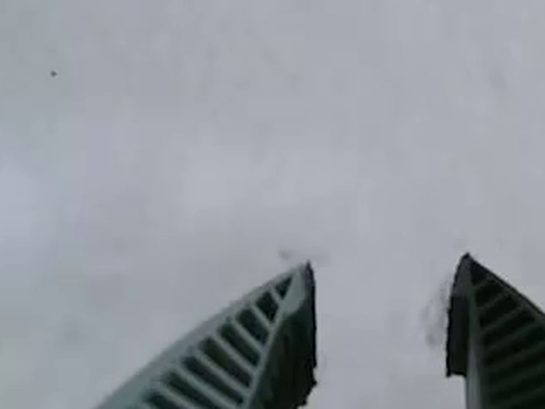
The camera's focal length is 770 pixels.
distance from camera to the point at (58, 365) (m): 0.18
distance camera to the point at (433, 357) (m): 0.18
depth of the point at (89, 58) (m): 0.16
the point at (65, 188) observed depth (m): 0.17
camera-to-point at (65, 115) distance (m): 0.17
